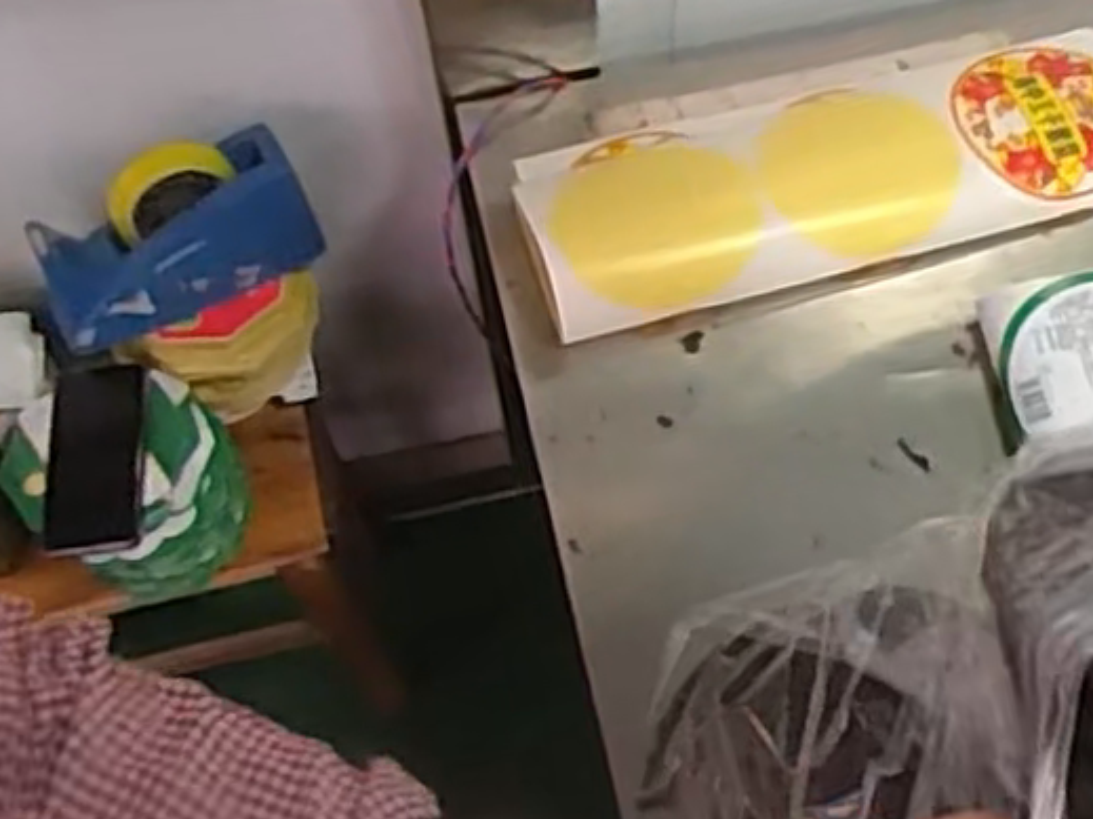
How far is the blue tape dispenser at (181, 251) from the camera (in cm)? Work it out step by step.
Edge pixels: (47, 301), (304, 190)
Real size ≈ 22.0 cm
Apparent size = √((304 - 47)² + (301 - 190)²) = 280 px
Focal length ≈ 1360 px
Depth = focal length × real size / apparent size = 1360 × 22.0 / 280 = 106.9 cm
